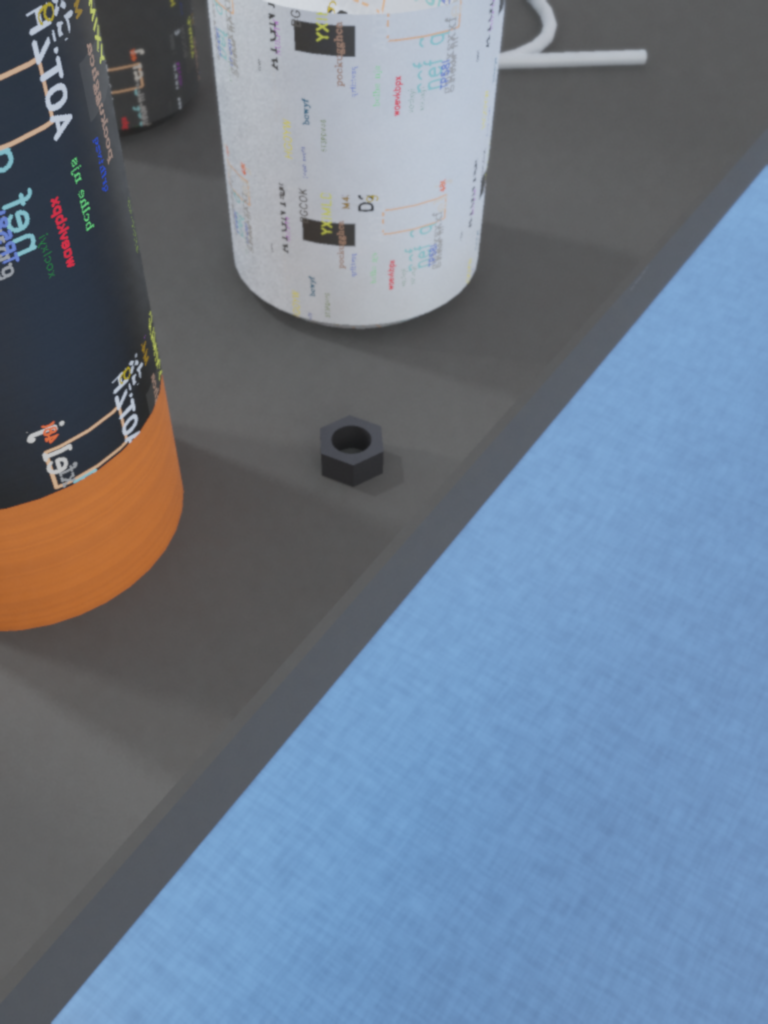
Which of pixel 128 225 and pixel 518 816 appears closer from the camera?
pixel 128 225

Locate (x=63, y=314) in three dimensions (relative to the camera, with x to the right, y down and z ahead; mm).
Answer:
(-58, -35, 184)

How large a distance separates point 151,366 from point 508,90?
25.5 cm

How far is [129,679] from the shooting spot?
0.742ft

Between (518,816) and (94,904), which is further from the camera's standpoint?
(518,816)

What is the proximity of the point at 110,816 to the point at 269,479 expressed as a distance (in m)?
0.10

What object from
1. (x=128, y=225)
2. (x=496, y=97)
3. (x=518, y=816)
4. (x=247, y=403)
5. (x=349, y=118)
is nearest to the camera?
(x=128, y=225)

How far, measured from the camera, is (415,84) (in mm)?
249

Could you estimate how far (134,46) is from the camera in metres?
0.35

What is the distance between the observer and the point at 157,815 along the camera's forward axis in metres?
0.21

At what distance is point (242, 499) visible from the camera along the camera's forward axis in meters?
0.26

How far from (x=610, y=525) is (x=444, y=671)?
0.28 m

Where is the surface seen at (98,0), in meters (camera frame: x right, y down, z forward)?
(-0.094, -0.169, 0.338)

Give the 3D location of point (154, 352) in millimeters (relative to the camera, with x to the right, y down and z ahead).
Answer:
(-50, -35, 223)

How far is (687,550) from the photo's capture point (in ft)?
3.70

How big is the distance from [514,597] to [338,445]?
82.9 centimetres

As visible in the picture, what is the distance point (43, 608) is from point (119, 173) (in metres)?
0.10

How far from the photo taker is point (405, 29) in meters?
0.24

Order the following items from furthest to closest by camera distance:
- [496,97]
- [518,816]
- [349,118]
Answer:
1. [518,816]
2. [496,97]
3. [349,118]

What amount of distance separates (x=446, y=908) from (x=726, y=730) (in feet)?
1.06

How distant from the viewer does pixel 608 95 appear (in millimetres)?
410

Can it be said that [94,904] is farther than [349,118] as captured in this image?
No

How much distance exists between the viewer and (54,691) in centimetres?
22.4
